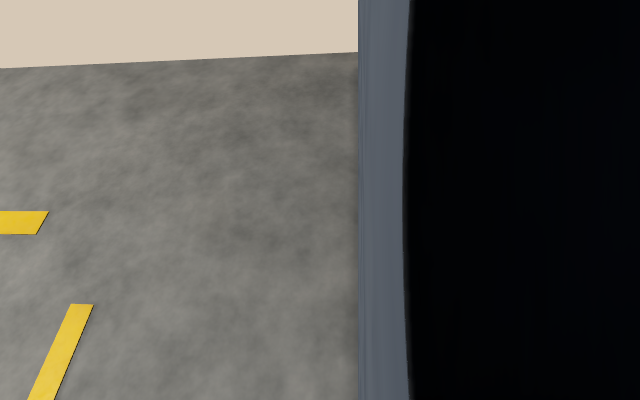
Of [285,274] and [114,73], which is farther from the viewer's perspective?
[114,73]

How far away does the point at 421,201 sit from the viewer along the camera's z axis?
439mm

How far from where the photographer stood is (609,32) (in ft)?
0.367

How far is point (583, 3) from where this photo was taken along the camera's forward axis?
0.125m

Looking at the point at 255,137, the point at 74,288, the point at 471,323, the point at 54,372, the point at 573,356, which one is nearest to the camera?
the point at 573,356

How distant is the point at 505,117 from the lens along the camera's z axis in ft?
0.624

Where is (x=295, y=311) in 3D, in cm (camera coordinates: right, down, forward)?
(-7.5, 33.9, 103.3)

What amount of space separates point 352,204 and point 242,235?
0.406 meters

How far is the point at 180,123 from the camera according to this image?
5.060 ft

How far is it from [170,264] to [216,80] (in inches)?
38.37

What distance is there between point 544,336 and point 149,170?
1.499 m

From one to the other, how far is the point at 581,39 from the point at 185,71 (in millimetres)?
1912

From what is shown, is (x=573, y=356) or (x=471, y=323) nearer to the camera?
(x=573, y=356)

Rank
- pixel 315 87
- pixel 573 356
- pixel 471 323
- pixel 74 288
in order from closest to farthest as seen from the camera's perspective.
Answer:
pixel 573 356 → pixel 471 323 → pixel 74 288 → pixel 315 87

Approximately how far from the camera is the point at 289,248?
115.0cm

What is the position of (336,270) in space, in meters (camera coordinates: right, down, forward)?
(0.053, 0.227, 1.092)

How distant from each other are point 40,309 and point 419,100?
133.2 cm

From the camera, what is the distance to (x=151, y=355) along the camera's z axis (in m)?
1.001

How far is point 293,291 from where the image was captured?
1.067 meters

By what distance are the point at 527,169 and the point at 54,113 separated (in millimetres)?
2095

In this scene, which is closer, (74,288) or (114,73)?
(74,288)

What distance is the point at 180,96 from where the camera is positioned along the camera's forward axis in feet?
5.408

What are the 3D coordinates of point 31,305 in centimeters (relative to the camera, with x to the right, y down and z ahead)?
(-95.4, 34.9, 112.2)
